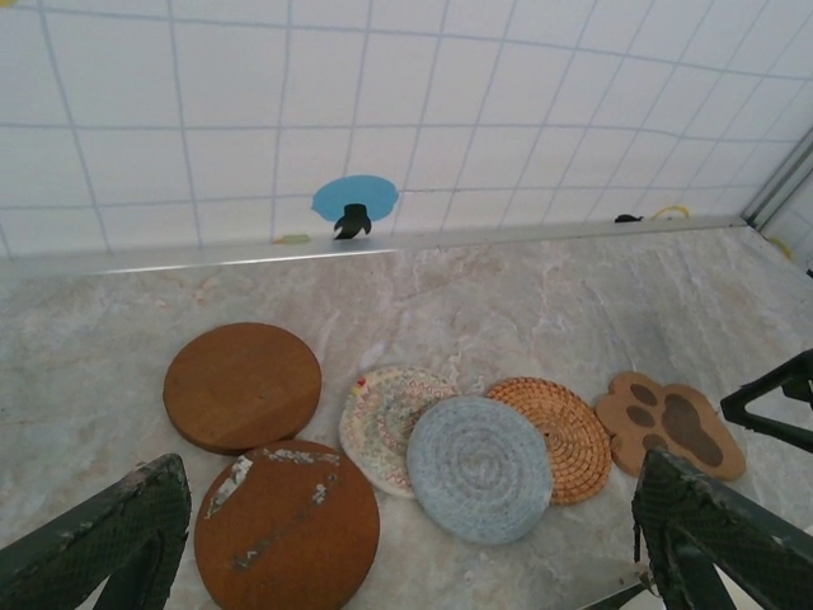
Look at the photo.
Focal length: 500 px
If I push the round wooden coaster located at 244,384 from its right side, will it move away from the centre or toward the centre of the photo? away from the centre
Which side should I shove the round wooden coaster located at 244,384 from, right or left, so it slides out of the frame across the more distant side edge? left
